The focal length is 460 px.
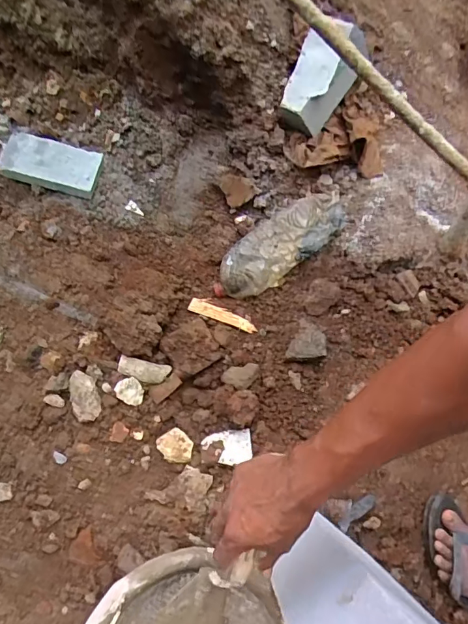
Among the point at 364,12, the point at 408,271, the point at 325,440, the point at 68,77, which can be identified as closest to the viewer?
the point at 325,440

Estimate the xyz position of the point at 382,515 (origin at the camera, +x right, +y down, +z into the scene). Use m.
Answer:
(0.260, 0.356, 0.809)

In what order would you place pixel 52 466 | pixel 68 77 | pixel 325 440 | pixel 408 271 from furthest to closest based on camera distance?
pixel 68 77, pixel 408 271, pixel 52 466, pixel 325 440

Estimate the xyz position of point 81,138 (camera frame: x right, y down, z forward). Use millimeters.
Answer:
(-376, -427, 1137)

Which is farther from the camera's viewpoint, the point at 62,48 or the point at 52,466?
the point at 62,48

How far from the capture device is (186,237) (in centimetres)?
104.1

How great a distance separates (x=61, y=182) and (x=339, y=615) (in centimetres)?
99.9

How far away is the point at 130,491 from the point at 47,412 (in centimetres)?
21.0

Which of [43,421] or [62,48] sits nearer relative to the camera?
[43,421]

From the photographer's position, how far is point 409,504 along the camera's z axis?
0.831 m

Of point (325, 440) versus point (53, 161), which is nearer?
point (325, 440)

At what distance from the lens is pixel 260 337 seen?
36.55 inches

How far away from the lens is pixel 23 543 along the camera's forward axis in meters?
0.779

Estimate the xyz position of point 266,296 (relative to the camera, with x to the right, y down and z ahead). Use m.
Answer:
(0.067, -0.032, 0.958)

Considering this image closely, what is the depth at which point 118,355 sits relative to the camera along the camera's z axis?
90.5cm

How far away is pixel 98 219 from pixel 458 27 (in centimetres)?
123.6

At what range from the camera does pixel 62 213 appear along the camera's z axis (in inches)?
41.82

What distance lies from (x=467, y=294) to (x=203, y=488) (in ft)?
2.275

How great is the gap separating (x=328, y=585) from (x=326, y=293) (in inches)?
22.39

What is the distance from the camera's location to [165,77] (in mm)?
1103

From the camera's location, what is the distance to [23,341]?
3.063 feet

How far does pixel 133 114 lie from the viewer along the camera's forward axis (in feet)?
3.670

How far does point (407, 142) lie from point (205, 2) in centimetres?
56.5
